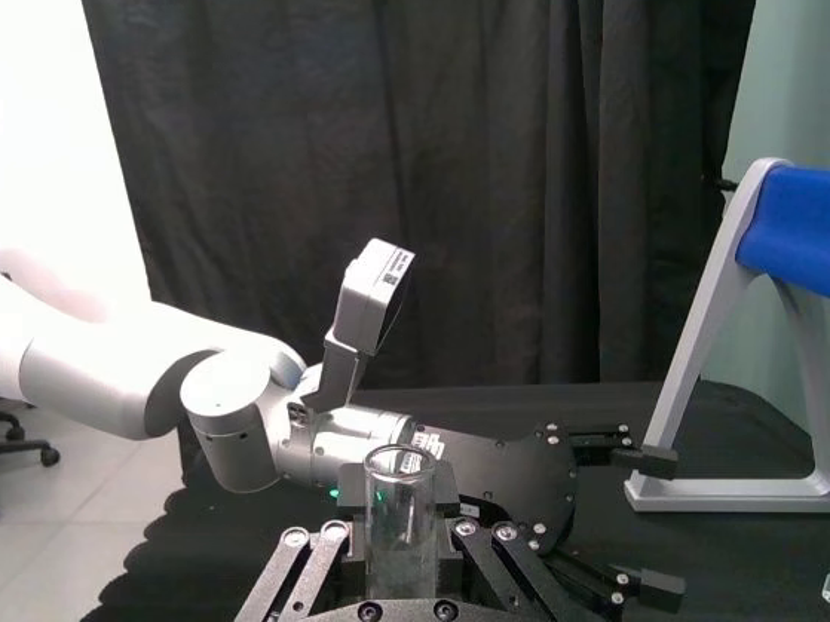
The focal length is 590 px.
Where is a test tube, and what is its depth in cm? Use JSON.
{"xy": [400, 472], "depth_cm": 14.6}
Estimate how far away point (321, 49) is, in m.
1.16
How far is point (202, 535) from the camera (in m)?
0.49
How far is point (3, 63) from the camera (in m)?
2.26
